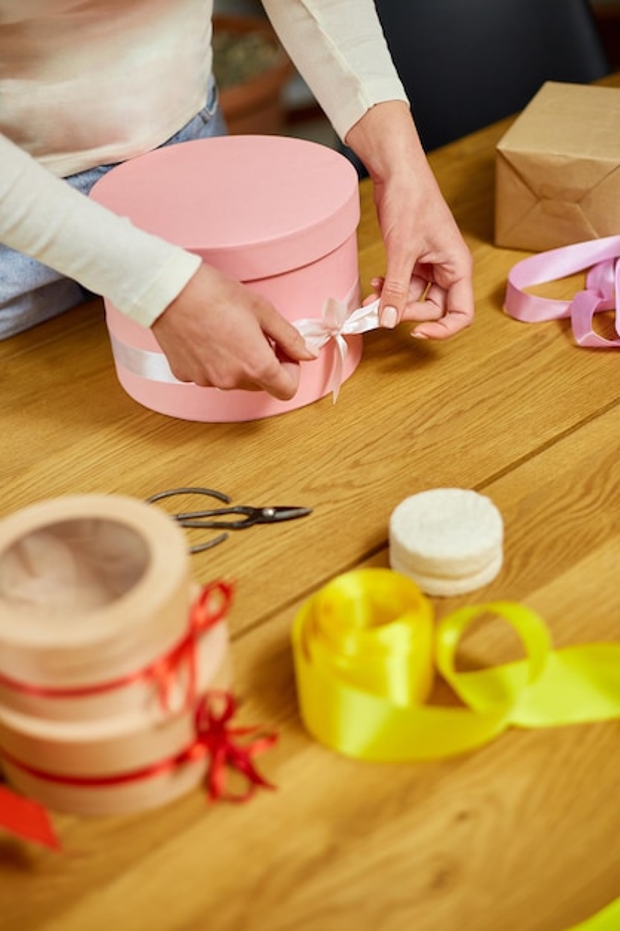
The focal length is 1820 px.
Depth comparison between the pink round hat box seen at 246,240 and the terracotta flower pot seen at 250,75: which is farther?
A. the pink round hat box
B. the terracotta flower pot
B

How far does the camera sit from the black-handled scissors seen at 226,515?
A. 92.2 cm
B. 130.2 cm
B

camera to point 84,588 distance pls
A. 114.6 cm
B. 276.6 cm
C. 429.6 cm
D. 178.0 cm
A

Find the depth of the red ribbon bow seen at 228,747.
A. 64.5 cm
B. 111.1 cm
B

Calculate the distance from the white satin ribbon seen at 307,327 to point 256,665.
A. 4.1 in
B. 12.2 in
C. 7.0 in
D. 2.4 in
B

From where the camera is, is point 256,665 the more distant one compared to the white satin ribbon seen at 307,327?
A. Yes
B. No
B

